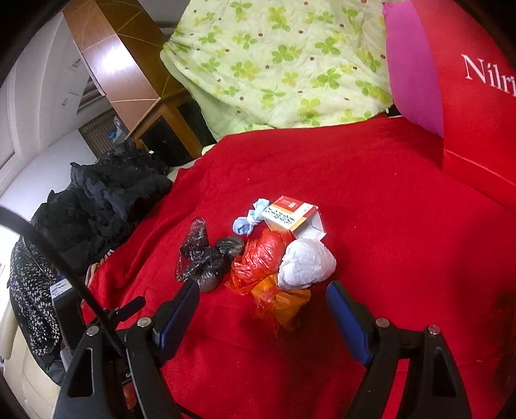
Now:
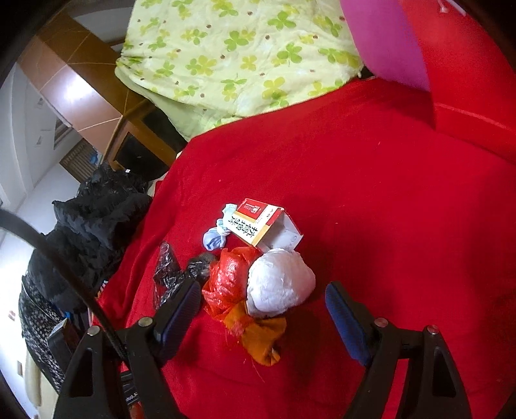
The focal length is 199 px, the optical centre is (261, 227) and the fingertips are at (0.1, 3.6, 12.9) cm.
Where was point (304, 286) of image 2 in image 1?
[328, 266]
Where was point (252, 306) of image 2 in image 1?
[281, 279]
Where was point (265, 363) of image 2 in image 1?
[287, 328]
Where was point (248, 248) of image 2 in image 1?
[286, 232]
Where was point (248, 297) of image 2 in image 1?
[279, 271]
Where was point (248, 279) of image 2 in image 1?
[284, 255]
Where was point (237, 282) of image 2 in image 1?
[274, 256]
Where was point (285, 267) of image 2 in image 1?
[316, 249]
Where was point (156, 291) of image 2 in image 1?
[180, 262]
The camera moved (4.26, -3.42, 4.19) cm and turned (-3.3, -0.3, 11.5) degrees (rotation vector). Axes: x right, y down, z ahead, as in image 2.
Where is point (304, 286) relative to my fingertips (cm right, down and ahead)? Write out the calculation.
Match in image 1: (328, 266)
Lens distortion: small
Corrected for the turn = (328, 266) rotated by (3.3, 0.3, -11.5) degrees = (334, 240)
Shift in y = 240 - 286 = -46 px
Pixels from centre = 240 - 227 = 13 px
Depth = (focal length × move down - pixels from centre × move ahead) / shift = (199 × (-3.42) - 13 × 4.19) / (-46) = (-680.58 - 54.47) / (-46) = -735.05 / (-46) = 16.0 cm
Right of the camera ≈ 3.7 cm
Down from the camera ≈ 5.0 cm
From the fingertips = (right, down, depth) - fingertips = (3.7, 5.0, 16.0) - (0.1, 3.6, 12.9) = (3.6, 1.4, 3.1) cm
Would the fingertips close on that exact spot? no
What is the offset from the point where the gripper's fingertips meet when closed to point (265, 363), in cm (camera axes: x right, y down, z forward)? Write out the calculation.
Match in image 1: (287, 328)
Lens distortion: too large to triangulate
Depth ≈ 14.1 cm
Right of the camera ≈ 0.3 cm
Down from the camera ≈ 11.6 cm
From the fingertips = (right, down, depth) - fingertips = (0.3, 11.6, 14.1) - (0.1, 3.6, 12.9) = (0.2, 8.0, 1.2) cm
Would the fingertips close on that exact spot? no
